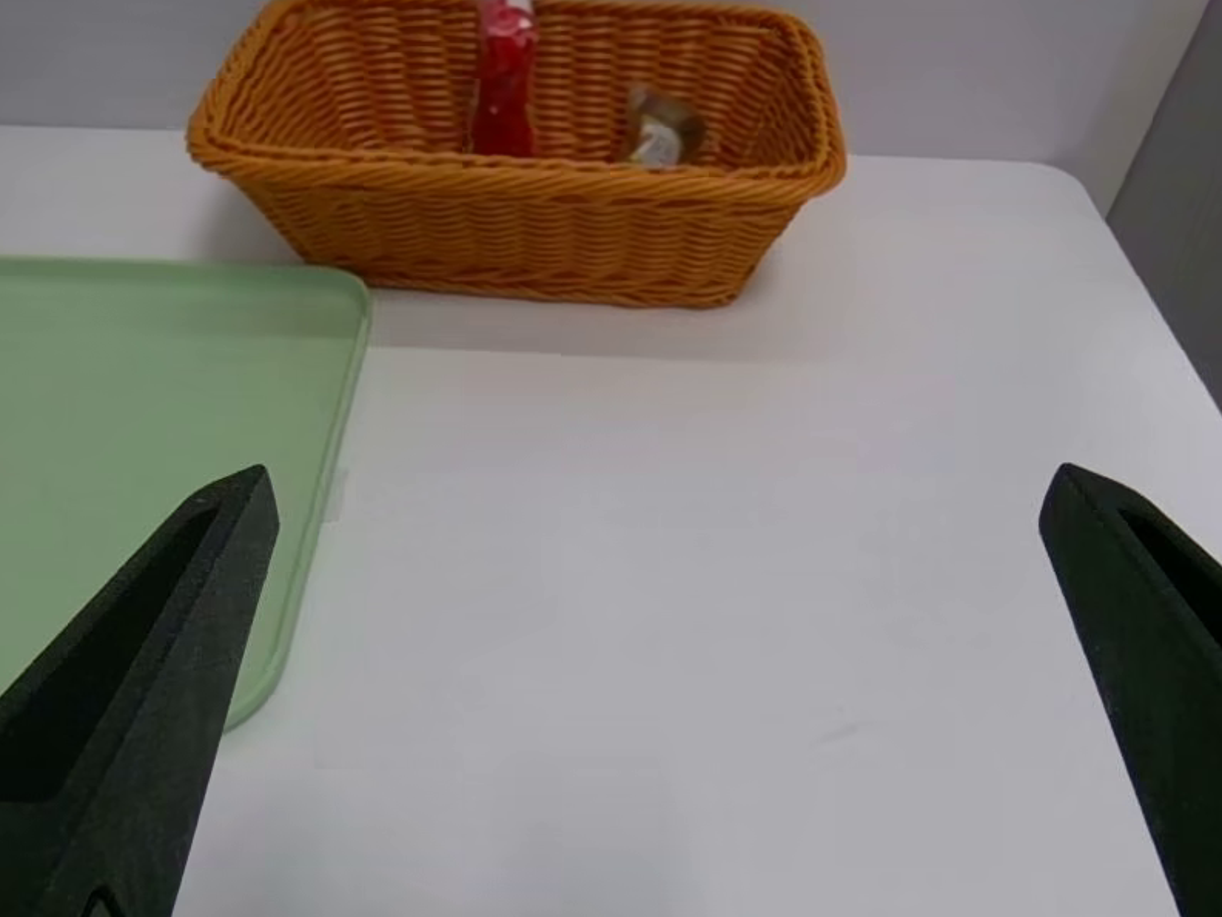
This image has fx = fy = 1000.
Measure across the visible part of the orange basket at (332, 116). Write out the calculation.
Real size ≈ 28.0 cm
Edges: (188, 134), (844, 162)
Size in pixels = sqrt((844 - 188)^2 + (162 - 134)^2) = 657 px
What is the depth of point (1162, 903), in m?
0.306
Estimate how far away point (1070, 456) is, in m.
0.434
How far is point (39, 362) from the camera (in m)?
0.452
